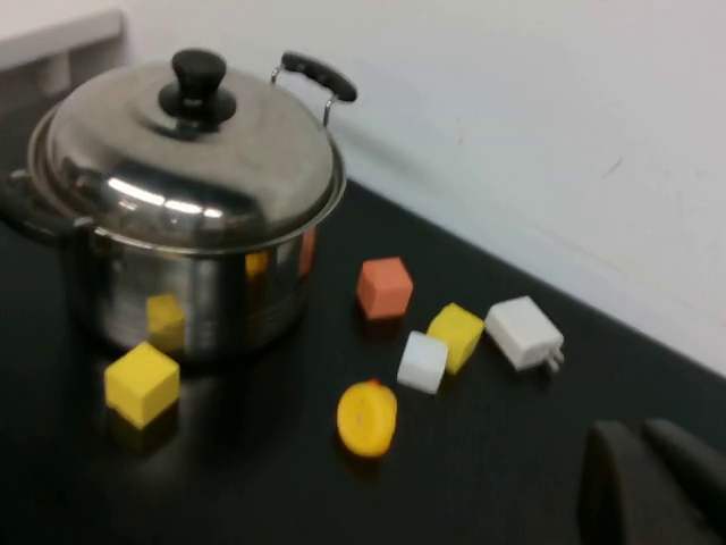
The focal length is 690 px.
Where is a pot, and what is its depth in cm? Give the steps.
Pixel: (183, 300)
Edge pixels: (29, 143), (312, 264)
Size in pixels = √((312 − 29)² + (264 − 143)²) = 308 px
True size ≈ 21.3 cm
Depth = focal length × true size / size in pixels = 690 × 21.3 / 308 = 47.7 cm
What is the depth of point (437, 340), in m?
0.579
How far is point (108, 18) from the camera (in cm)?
83.5
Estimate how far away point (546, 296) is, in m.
0.693
